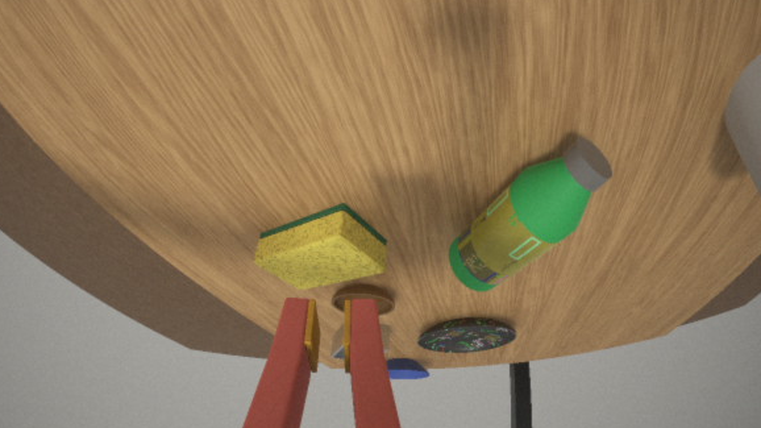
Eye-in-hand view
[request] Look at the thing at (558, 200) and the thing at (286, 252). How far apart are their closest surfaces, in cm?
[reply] About 5 cm
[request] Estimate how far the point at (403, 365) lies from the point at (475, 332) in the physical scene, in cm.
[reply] About 21 cm
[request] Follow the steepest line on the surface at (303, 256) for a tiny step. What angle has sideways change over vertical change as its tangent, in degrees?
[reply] About 88°
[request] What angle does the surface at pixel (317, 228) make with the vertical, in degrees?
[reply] About 0°
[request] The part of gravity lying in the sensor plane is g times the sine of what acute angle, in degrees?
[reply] About 55°
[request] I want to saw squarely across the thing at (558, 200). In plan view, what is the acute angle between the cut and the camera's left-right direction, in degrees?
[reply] About 19°
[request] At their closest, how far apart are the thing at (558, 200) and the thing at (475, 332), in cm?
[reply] About 18 cm
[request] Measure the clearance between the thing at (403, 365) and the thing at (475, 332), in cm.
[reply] About 12 cm
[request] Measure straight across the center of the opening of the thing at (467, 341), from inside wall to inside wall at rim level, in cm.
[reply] About 14 cm
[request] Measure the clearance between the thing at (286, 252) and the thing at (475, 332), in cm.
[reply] About 20 cm
